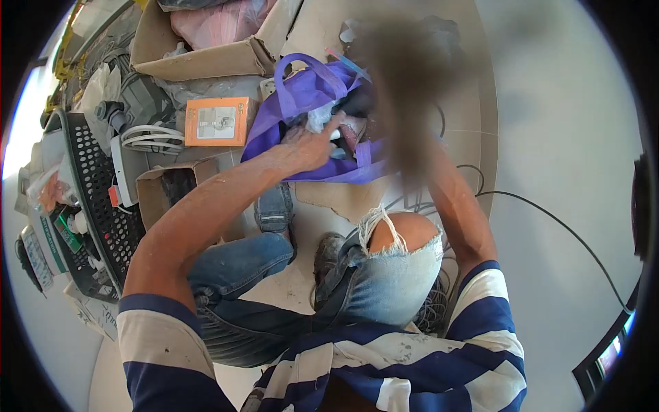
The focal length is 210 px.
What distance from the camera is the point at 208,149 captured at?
0.504m

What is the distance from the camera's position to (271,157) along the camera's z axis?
11.63 inches

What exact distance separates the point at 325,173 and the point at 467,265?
302mm

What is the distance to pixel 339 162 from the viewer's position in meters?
0.417

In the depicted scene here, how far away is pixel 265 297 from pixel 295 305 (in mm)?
126

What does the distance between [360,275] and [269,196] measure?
38.6 centimetres

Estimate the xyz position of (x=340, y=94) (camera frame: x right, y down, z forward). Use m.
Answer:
(0.021, -0.179, 0.300)

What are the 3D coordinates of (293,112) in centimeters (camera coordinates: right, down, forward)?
(-5.0, -14.5, 29.5)

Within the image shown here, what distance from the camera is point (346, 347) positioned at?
21.3 centimetres

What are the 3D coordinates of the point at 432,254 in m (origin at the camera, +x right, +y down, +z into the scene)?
(0.117, 0.051, 0.211)

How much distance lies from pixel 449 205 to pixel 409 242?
0.431 ft

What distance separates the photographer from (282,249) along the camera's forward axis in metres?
0.514

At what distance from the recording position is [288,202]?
0.566 m

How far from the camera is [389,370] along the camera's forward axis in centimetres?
17.0

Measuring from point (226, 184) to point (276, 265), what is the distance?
0.964 ft

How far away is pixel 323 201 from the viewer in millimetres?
599

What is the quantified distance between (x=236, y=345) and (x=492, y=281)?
15.27 inches

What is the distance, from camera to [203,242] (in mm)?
199
